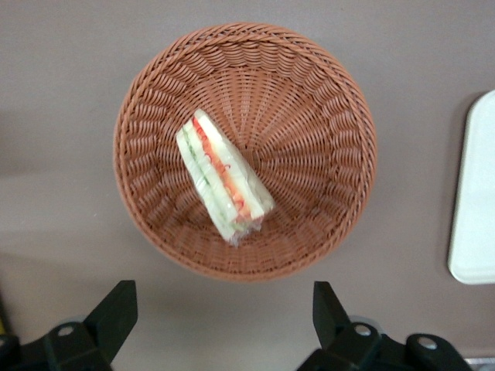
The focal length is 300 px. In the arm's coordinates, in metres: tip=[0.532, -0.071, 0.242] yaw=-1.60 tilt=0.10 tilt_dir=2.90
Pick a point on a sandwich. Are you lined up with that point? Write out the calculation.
Sandwich: pixel (223, 177)
Going straight down, the gripper lands at: (238, 213)
Offset right in the picture ≈ -0.016 m
Offset up in the picture ≈ 0.028 m
Picture right, in the arm's axes = (cos(yaw), sin(yaw)) = (cos(-1.60), sin(-1.60)) = (-0.029, -1.000)
Picture up, in the arm's axes = (-sin(yaw), cos(yaw)) = (1.000, -0.029)
Move = offset right × picture right + offset up × picture up = -0.016 × (-0.029, -1.000) + 0.028 × (1.000, -0.029) = (0.028, 0.015) m
New position = tip + move = (0.532, -0.071) + (0.028, 0.015) = (0.560, -0.056) m
Length of the move = √(0.028² + 0.015²) = 0.032 m
Lined up (within 0.02 m)? 0.032 ≥ 0.02, so no
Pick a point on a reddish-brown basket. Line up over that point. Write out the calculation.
Reddish-brown basket: pixel (325, 100)
Going straight down, the gripper lands at: (238, 213)
Offset right in the picture ≈ 0.096 m
Offset up in the picture ≈ 0.100 m
Picture right, in the arm's axes = (cos(yaw), sin(yaw)) = (cos(-1.60), sin(-1.60)) = (-0.029, -1.000)
Picture up, in the arm's axes = (-sin(yaw), cos(yaw)) = (1.000, -0.029)
Move = offset right × picture right + offset up × picture up = 0.096 × (-0.029, -1.000) + 0.100 × (1.000, -0.029) = (0.097, -0.099) m
New position = tip + move = (0.532, -0.071) + (0.097, -0.099) = (0.629, -0.170) m
Length of the move = √(0.097² + (-0.099)²) = 0.139 m
Lined up before moving (within 0.02 m)? 0.139 ≥ 0.02, so no
